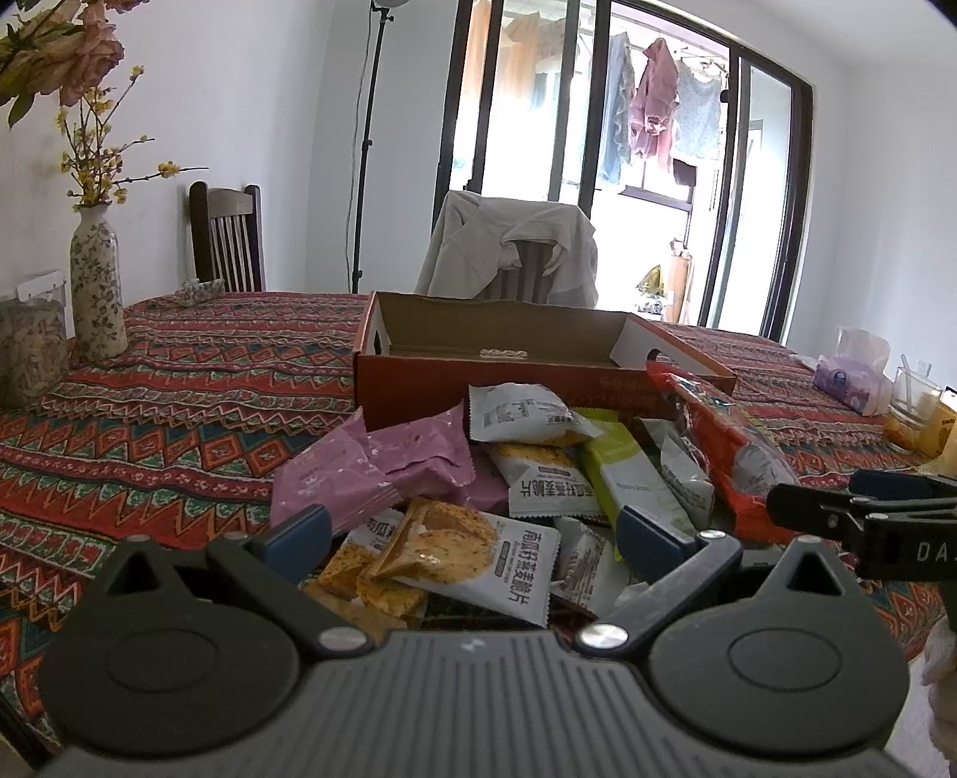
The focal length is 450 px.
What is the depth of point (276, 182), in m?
1.348
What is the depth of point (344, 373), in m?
0.451
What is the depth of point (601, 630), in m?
0.061
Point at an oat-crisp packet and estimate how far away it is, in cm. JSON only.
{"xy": [486, 560], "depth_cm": 19.8}
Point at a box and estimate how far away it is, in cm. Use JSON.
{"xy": [413, 336], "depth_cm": 53.0}
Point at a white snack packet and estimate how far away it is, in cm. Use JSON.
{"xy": [506, 412], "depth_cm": 27.9}
